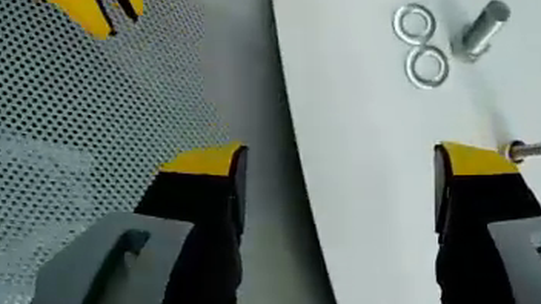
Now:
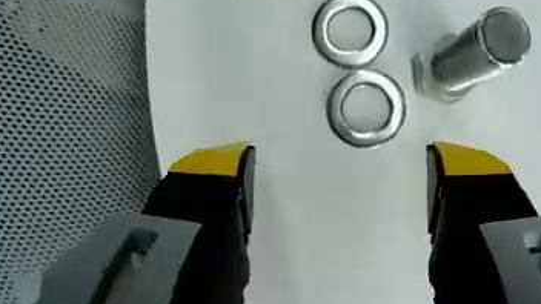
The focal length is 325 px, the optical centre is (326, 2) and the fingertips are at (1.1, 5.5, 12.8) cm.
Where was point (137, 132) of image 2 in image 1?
[258, 99]
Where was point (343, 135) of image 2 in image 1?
[414, 82]
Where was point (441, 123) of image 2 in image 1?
[468, 76]
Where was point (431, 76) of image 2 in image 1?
[462, 47]
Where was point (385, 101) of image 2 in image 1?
[437, 63]
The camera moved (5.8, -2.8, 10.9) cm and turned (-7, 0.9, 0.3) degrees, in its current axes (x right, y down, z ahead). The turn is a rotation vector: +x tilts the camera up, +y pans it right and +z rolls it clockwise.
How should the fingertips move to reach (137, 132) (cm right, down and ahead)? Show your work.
Match in image 1: (258, 99)
Lens distortion: too large to triangulate
Depth ≈ 16.8 cm
Right of the camera ≈ -11.9 cm
Down from the camera ≈ 8.2 cm
Offset = (right, down, depth) - fingertips = (-11.9, 8.2, 16.8) - (1.1, 5.5, 12.8) = (-13.0, 2.7, 4.0) cm
If I closed now, would that point be between the fingertips? no
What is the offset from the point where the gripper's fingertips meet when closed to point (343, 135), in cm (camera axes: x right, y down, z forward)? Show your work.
Match in image 1: (414, 82)
Lens distortion: small
With the camera's turn undone = (414, 82) rotated by (7, -0.9, -0.3) degrees = (407, 40)
Shift in y = 40 - 135 = -95 px
Pixels from centre = 40 - 2 = 38 px
Depth = (focal length · move down - pixels from centre · move ahead) / shift = (325 · (-2.8) - 38 · 10.9) / (-95) = (-910 - 414.2) / (-95) = -1324.2 / (-95) = 13.9 cm
Right of the camera ≈ 0.8 cm
Down from the camera ≈ 6.1 cm
Offset = (right, down, depth) - fingertips = (0.8, 6.1, 13.9) - (1.1, 5.5, 12.8) = (-0.3, 0.6, 1.1) cm
If I closed now, would that point be between the fingertips? maybe
